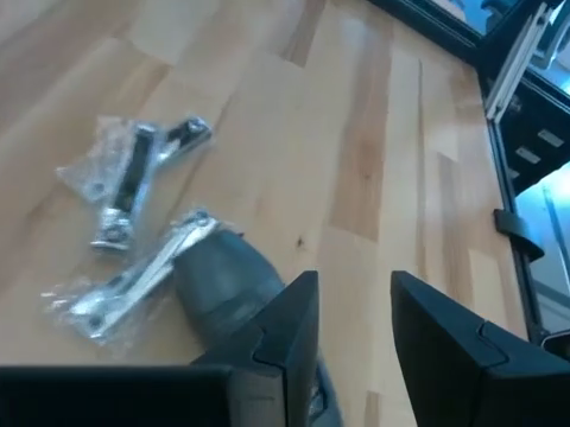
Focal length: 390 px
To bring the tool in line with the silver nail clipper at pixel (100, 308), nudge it left.
